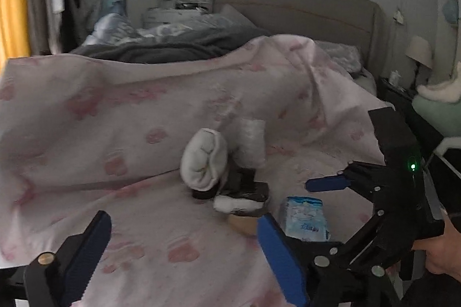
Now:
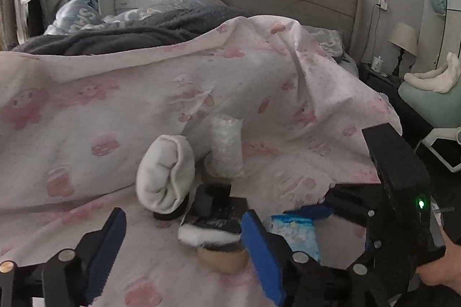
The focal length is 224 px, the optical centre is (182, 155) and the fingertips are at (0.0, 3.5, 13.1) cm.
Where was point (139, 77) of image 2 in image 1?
[182, 84]
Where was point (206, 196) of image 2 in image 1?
[237, 173]
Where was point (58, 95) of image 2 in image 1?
[113, 95]
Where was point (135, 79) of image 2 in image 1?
[178, 85]
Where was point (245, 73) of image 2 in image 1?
[268, 84]
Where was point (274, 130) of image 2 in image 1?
[291, 135]
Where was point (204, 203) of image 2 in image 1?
[235, 179]
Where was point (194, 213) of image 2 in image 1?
[226, 188]
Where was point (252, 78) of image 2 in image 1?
[273, 88]
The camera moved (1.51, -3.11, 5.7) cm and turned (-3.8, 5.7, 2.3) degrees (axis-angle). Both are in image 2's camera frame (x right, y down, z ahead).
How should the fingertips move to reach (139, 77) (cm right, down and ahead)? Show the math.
Same point in image 1: (182, 84)
Lens distortion: too large to triangulate
Estimated depth: about 25.0 cm
Right of the camera: about -5.1 cm
Down from the camera: about -9.2 cm
From the fingertips = (right, down, depth) - fingertips = (-5.1, -9.2, 25.0) - (0.0, 3.5, 13.1) = (-5.1, -12.7, 11.9) cm
Between the fingers? no
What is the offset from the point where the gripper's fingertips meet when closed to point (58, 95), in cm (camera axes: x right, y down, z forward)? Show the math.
Same point in image 1: (113, 95)
Lens distortion: too large to triangulate
Estimated depth: about 23.2 cm
Right of the camera: about -14.9 cm
Down from the camera: about -7.2 cm
From the fingertips = (right, down, depth) - fingertips = (-14.9, -7.2, 23.2) - (0.0, 3.5, 13.1) = (-14.9, -10.7, 10.1) cm
Between the fingers? no
